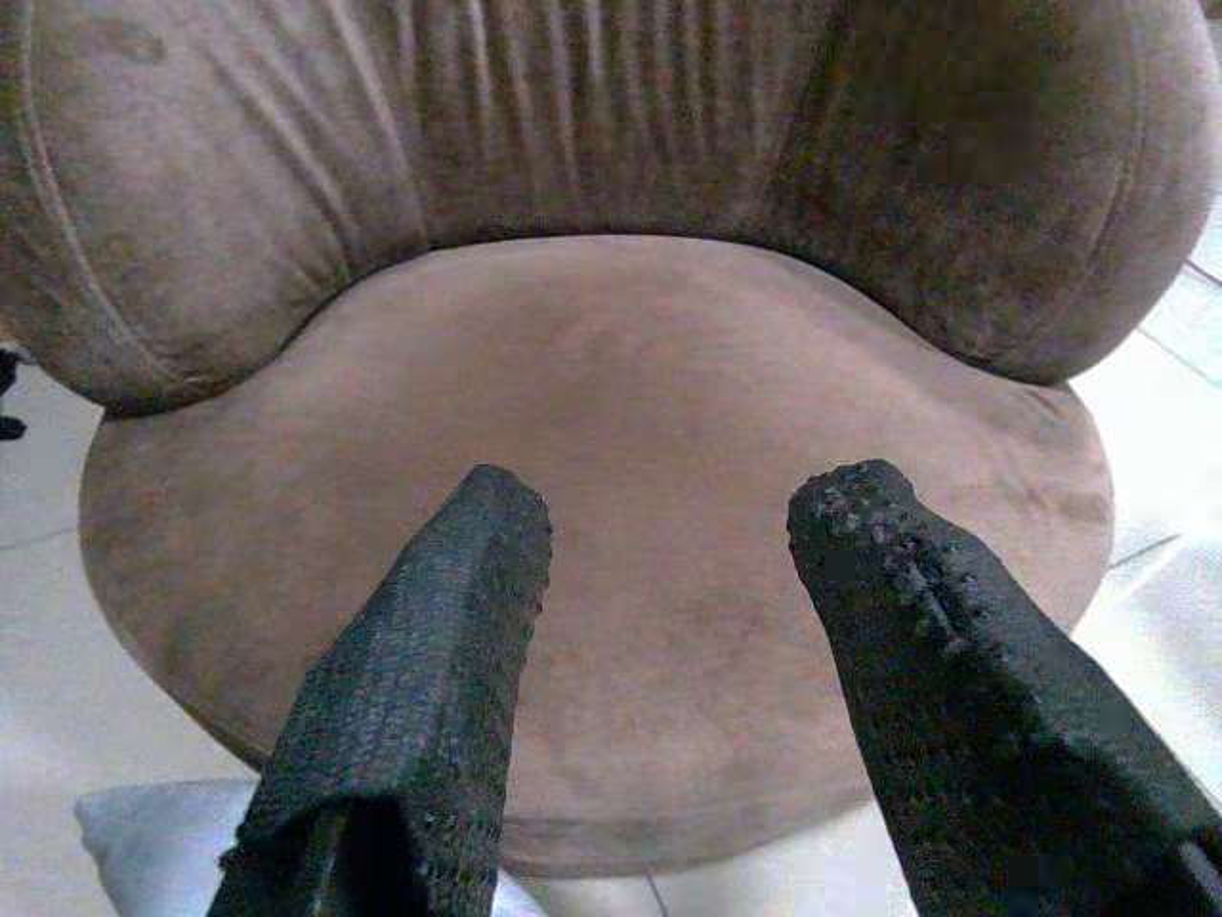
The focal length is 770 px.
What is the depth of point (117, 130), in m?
0.485
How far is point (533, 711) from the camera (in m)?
0.434
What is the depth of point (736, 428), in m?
0.554
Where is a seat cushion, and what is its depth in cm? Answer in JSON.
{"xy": [663, 383], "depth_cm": 58.2}
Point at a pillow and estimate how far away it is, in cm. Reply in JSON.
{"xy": [155, 839], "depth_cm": 39.7}
